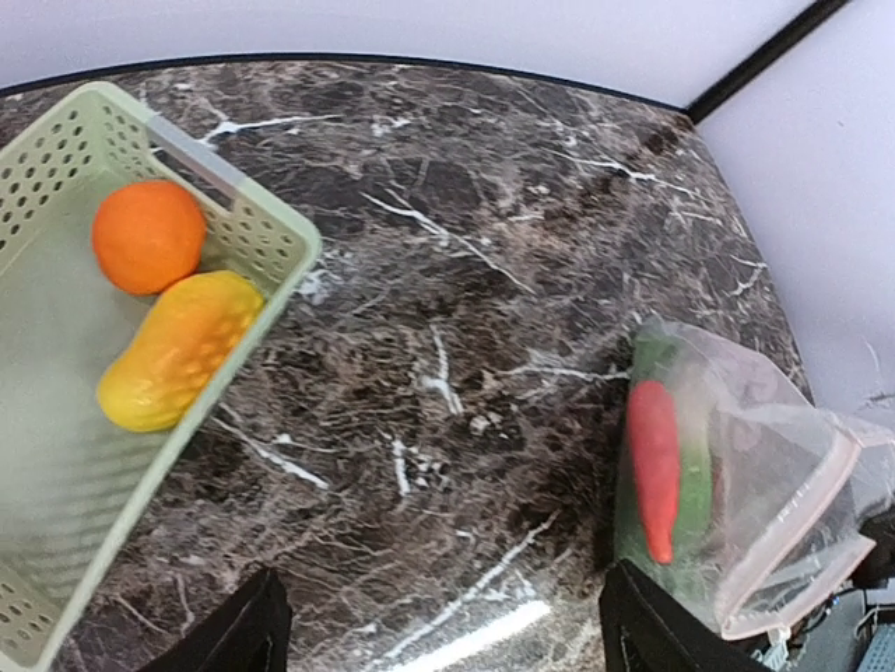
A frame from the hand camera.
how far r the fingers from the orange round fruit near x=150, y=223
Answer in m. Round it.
The orange round fruit near x=150, y=223 is 0.25 m away.
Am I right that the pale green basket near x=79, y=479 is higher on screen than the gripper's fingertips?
Yep.
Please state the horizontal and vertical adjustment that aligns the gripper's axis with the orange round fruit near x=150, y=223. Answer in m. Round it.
Go 0.17 m left and 0.05 m up.
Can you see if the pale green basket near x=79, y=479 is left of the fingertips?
Yep
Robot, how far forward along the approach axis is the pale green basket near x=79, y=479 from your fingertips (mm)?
Approximately 112 mm.
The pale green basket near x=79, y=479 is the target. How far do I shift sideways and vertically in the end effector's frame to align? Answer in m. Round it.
Move 0.22 m left and 0.09 m down.
